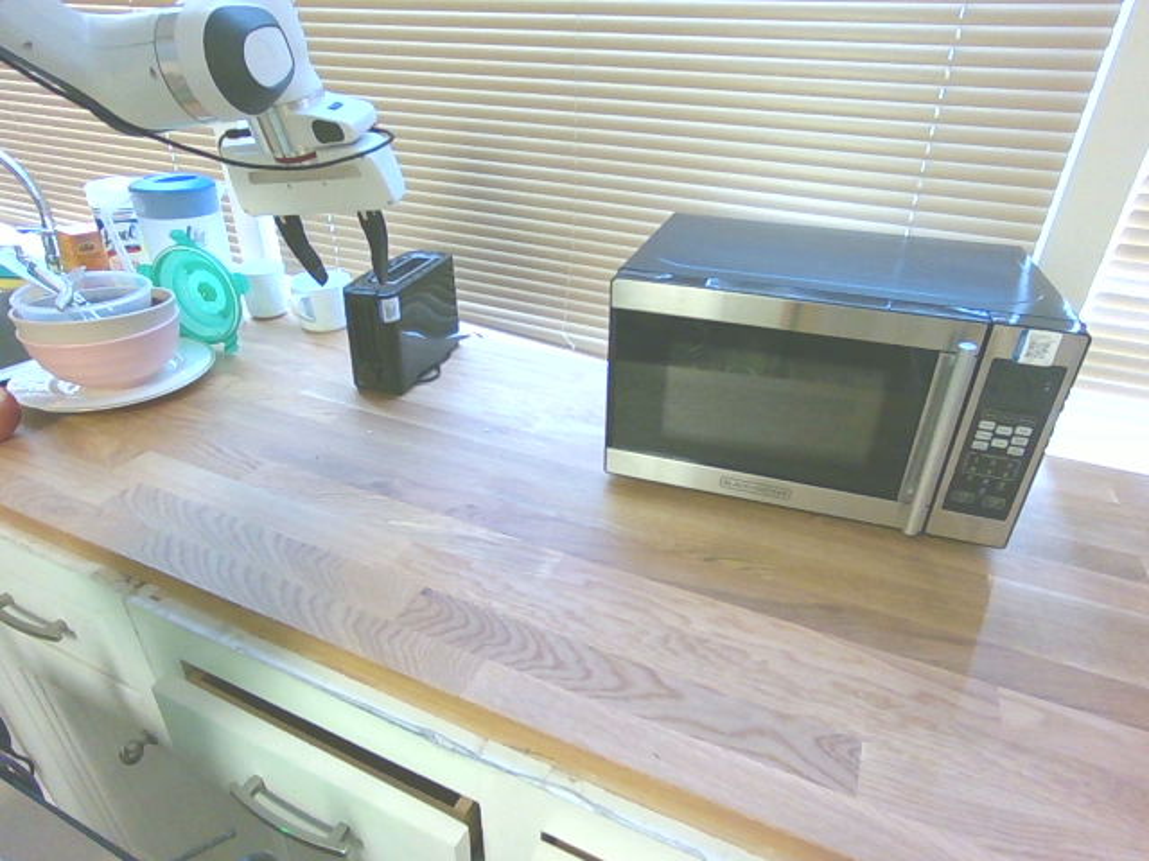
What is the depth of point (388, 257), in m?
0.850
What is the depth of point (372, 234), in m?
0.816
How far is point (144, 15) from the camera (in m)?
0.603
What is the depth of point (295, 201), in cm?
79.9
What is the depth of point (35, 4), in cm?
54.6
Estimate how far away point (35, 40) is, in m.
0.550
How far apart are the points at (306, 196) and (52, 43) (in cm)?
25.9
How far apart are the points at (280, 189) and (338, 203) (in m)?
0.067
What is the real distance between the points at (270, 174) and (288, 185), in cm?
2.2
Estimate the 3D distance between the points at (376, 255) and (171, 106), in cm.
25.3
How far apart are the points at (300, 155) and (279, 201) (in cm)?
7.8
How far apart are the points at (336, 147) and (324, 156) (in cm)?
2.8
